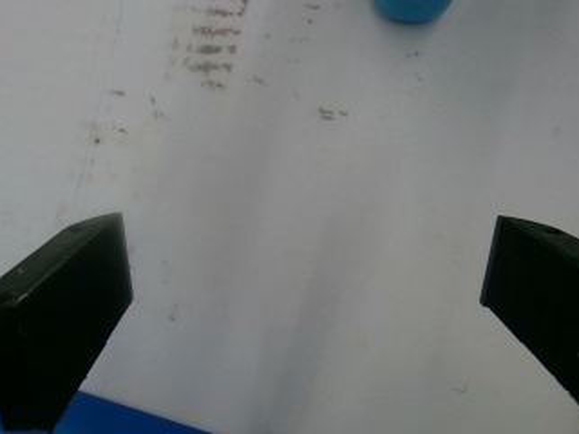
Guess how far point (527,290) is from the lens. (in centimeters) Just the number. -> 7.9
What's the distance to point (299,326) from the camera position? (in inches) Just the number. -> 8.6
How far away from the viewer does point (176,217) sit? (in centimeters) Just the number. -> 22.5
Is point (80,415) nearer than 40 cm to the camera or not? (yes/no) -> Yes.
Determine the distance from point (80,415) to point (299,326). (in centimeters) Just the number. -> 12.4
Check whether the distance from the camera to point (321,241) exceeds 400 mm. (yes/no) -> No.
